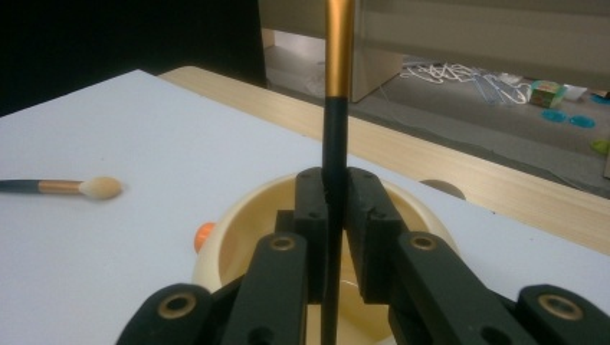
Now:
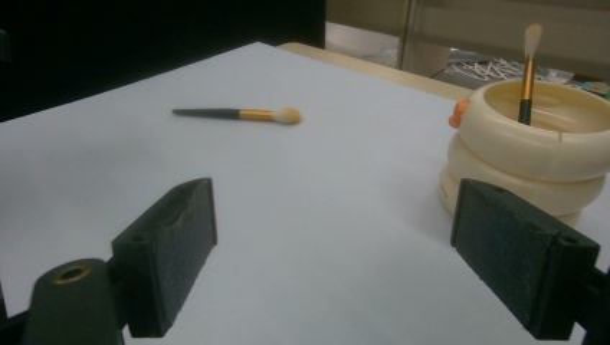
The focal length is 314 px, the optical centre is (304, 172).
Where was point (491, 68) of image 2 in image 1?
[446, 70]
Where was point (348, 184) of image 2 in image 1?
[126, 313]
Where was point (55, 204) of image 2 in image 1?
out of view
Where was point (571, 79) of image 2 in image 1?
[523, 79]
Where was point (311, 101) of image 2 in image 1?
[152, 157]
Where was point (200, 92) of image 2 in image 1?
[19, 149]
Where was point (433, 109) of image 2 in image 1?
[301, 163]
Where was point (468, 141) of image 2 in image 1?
hidden
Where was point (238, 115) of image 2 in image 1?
[37, 188]
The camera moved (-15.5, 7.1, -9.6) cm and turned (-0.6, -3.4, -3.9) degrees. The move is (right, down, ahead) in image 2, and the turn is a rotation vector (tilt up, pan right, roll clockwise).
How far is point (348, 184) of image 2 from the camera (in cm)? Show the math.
Match in image 1: (126, 313)
Lens distortion: small
With the camera's turn undone = (126, 313) rotated by (0.6, 3.4, 3.9) degrees = (142, 293)
Disparity in x = 142 - 348 = -206 px
Pixels from centre = 142 - 304 = -162 px
Depth = (focal length * move right - pixels from centre * move ahead) / disparity = (314 * (-15.5) - (-162) * (-9.6)) / (-206) = (-4867 - 1555.2) / (-206) = -6422.2 / (-206) = 31.2 cm
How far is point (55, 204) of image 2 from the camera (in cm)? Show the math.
Match in image 1: out of view, so can't triangulate
Estimated depth ≈ 30.7 cm
